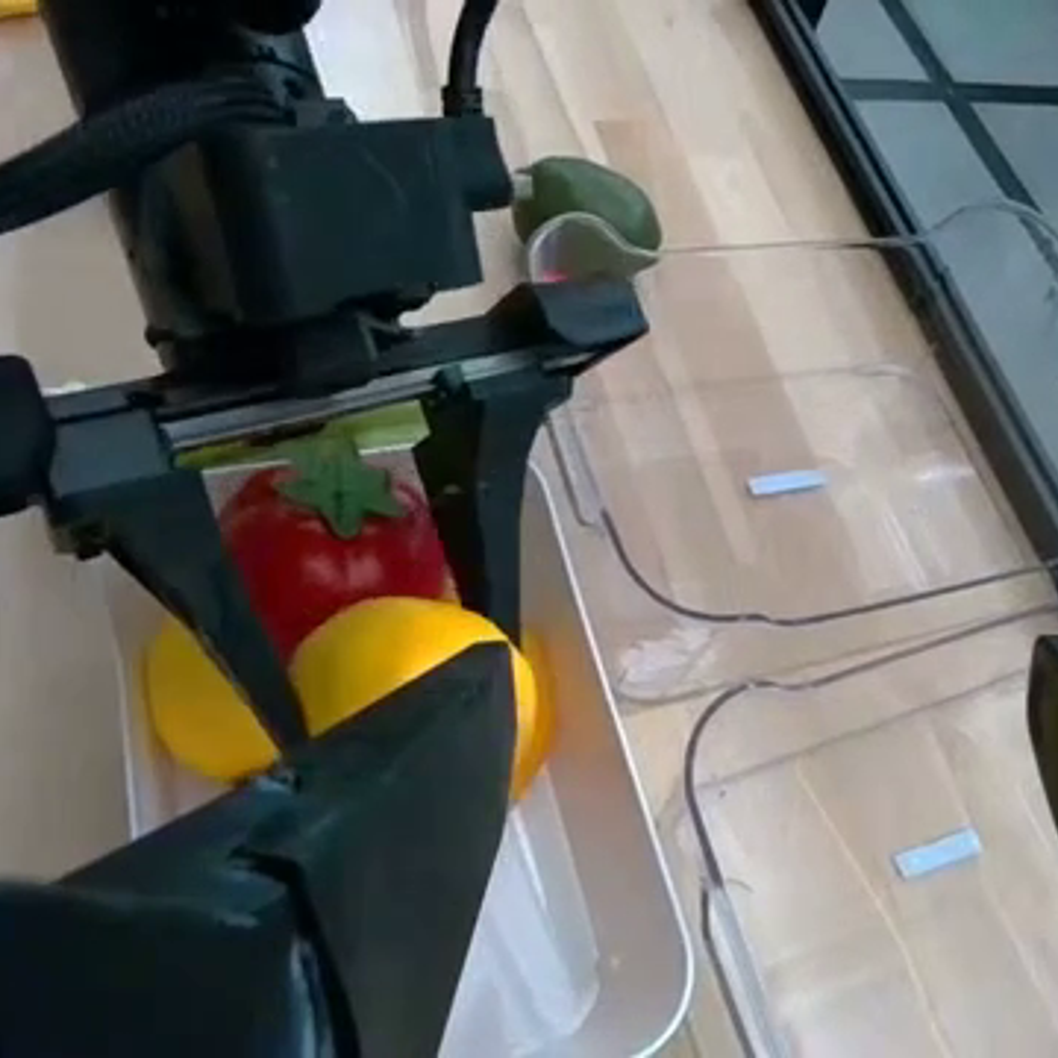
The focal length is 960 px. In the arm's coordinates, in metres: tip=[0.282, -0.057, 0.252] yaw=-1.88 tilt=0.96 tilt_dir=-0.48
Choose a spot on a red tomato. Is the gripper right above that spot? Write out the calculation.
Red tomato: pixel (330, 530)
Going straight down, the gripper lands at: (517, 988)
Offset right in the image ≈ -0.073 m
Offset up in the image ≈ 0.101 m
Image right, in the arm's axes = (cos(yaw), sin(yaw)) = (cos(-1.88), sin(-1.88)) = (-0.304, -0.953)
Image up, in the arm's axes = (-sin(yaw), cos(yaw)) = (0.953, -0.304)
Move = offset right * image right + offset up * image up = -0.073 * (-0.304, -0.953) + 0.101 * (0.953, -0.304) = (0.118, 0.039) m
Goal = tip + move = (0.282, -0.057) + (0.118, 0.039) = (0.400, -0.018) m
Length of the move = sqrt(0.118^2 + 0.039^2) = 0.124 m
Lined up (within 0.02 m)? 0.124 >= 0.02, so no
